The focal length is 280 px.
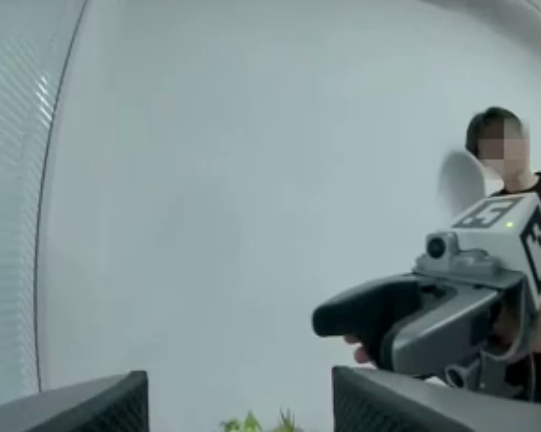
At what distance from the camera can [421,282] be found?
221mm

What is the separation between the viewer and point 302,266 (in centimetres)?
82.6

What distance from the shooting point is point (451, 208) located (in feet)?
3.240

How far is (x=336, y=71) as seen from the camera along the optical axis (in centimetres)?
101.8

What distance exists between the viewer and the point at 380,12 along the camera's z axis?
1.168m

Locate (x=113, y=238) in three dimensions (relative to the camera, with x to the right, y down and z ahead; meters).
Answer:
(-0.458, 0.062, 0.740)

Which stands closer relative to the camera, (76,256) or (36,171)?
(36,171)

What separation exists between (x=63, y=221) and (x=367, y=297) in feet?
2.139

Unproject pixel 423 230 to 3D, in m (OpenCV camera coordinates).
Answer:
(0.541, 0.047, 0.939)

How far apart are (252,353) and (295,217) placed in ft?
1.383

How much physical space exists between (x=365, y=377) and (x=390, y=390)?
0.017 metres

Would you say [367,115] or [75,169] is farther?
[367,115]

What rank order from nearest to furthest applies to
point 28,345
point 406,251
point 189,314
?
point 28,345, point 189,314, point 406,251

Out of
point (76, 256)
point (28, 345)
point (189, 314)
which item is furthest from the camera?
point (189, 314)

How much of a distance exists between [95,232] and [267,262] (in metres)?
0.520

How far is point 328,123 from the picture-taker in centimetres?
95.5

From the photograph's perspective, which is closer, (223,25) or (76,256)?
(76,256)

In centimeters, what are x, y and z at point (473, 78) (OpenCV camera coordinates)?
(102.1, -69.0, 119.4)

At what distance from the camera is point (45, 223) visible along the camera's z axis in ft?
1.574

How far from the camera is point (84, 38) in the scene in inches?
23.60

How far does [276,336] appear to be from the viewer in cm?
76.7

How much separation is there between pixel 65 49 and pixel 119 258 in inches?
23.20

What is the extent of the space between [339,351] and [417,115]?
3.051ft
